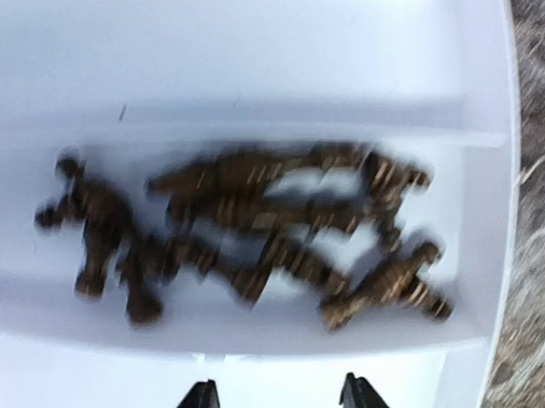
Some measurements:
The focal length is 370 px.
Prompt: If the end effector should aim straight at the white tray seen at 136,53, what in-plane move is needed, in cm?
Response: 6 cm left and 9 cm up.

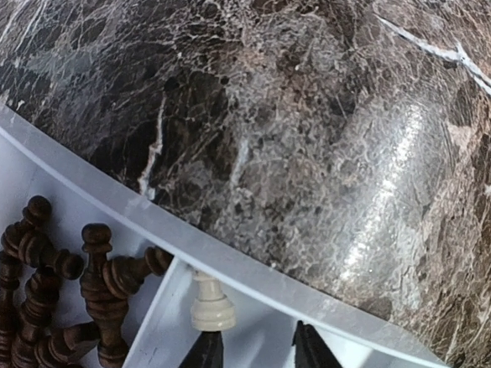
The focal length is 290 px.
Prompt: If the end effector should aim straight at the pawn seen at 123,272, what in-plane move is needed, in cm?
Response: 5 cm left and 2 cm up.

